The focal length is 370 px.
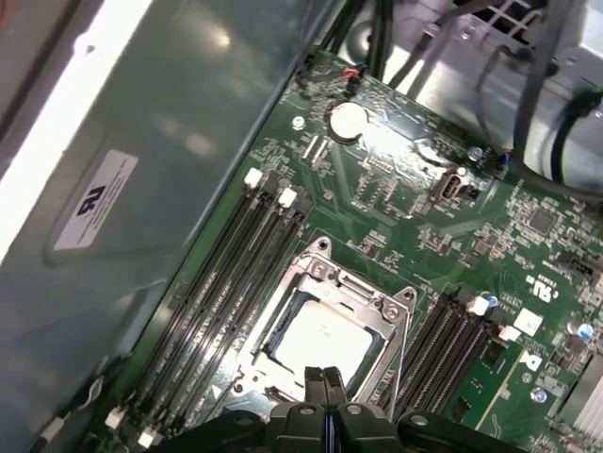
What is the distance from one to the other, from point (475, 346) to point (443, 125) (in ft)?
0.407

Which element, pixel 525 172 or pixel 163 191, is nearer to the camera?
pixel 163 191

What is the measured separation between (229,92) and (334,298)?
0.117m

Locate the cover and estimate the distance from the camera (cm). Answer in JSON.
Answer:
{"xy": [358, 292], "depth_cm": 20.4}

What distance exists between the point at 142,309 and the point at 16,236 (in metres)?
0.154

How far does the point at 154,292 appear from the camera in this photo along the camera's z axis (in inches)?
8.03

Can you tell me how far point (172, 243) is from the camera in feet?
0.602

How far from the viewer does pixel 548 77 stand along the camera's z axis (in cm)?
22.1

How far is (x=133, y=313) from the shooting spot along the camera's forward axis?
0.196 metres

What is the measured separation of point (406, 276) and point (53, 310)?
0.545ft

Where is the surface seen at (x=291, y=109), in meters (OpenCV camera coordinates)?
(-0.006, -0.068, 0.210)

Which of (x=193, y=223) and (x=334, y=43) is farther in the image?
(x=334, y=43)

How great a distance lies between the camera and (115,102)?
85 mm

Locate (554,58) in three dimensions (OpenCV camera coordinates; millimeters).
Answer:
(95, -65, 139)

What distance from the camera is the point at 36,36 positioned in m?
0.060

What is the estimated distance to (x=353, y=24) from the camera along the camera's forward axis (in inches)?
8.88

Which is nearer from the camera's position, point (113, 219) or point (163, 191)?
point (113, 219)

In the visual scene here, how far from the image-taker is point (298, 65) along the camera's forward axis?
207 mm

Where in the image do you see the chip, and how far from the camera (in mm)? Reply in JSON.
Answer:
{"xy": [316, 341], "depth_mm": 202}
